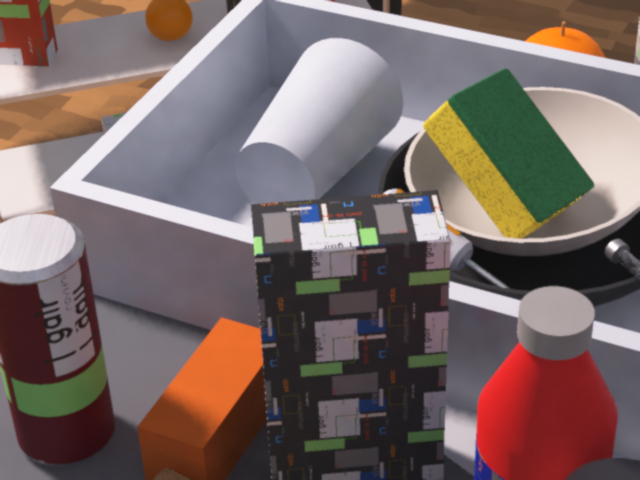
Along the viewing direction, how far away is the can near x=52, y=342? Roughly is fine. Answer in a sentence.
The scene depth at the can near x=52, y=342 is 712 mm.
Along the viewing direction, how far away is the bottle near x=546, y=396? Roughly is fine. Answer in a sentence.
The scene depth at the bottle near x=546, y=396 is 584 mm.
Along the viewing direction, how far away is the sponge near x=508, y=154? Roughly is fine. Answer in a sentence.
The scene depth at the sponge near x=508, y=154 is 836 mm.
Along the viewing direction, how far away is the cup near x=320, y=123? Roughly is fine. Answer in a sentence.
The scene depth at the cup near x=320, y=123 is 893 mm.
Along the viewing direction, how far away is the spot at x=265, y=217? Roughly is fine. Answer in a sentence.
The scene depth at the spot at x=265, y=217 is 658 mm.
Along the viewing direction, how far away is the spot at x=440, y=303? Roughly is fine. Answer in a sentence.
The scene depth at the spot at x=440, y=303 is 664 mm.
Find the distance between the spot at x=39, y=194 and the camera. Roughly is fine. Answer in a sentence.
As far as I can tell, the spot at x=39, y=194 is 1968 mm from the camera.
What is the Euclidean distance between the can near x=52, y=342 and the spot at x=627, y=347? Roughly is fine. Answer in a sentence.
The real-world distance between the can near x=52, y=342 and the spot at x=627, y=347 is approximately 284 mm.
